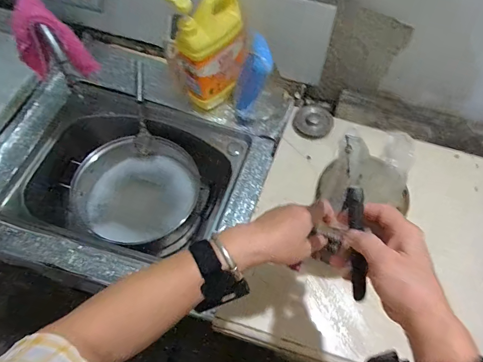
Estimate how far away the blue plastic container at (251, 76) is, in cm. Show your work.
Edge pixels: (266, 41), (240, 119)
Actual size ≈ 17.7 cm
Size in the image = sqrt((266 - 240)^2 + (119 - 41)^2) = 82 px
Focal length ≈ 330 px
Depth = focal length * actual size / size in the image = 330 * 17.7 / 82 = 71.2 cm
